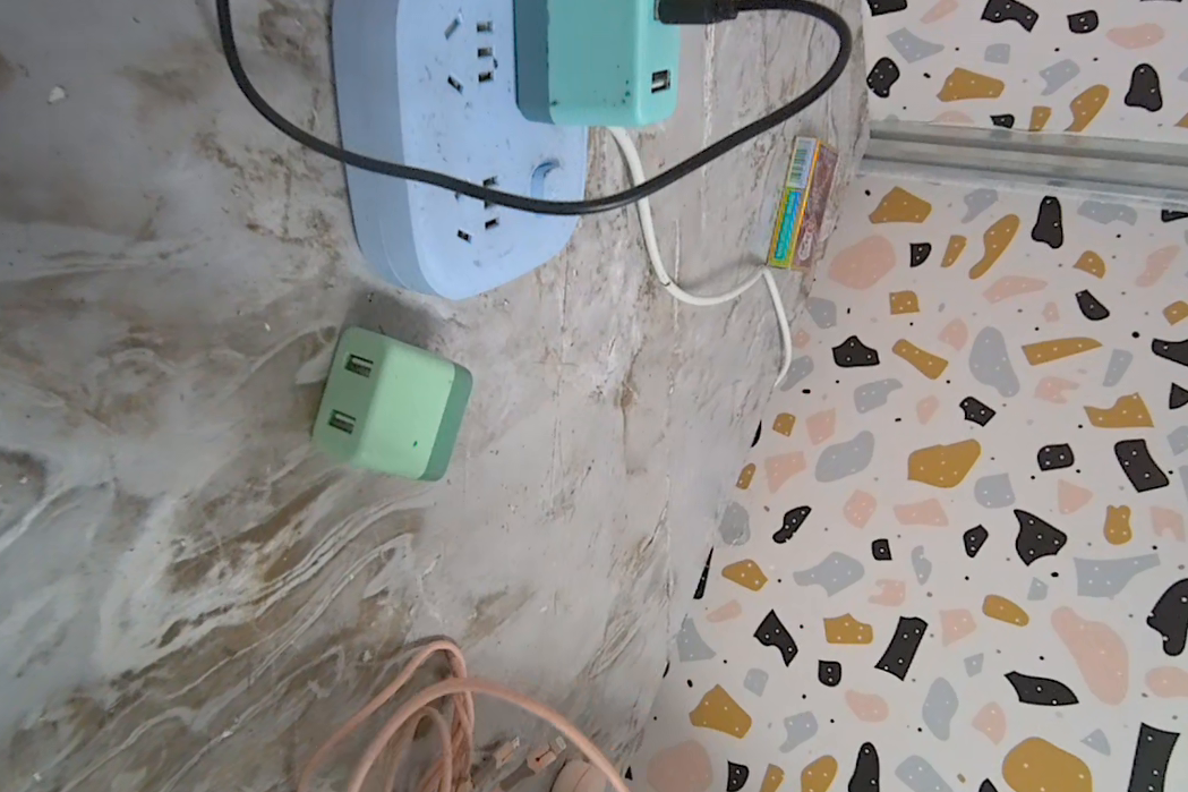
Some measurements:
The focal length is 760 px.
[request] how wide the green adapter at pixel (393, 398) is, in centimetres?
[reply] approximately 4.7cm
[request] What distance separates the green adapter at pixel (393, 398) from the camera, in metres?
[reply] approximately 0.244m
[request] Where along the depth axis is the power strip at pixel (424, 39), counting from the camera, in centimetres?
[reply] approximately 21.0cm
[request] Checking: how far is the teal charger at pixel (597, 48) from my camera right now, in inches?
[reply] approximately 8.7in
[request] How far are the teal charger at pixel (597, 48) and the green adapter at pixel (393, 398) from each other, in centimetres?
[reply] approximately 11.6cm
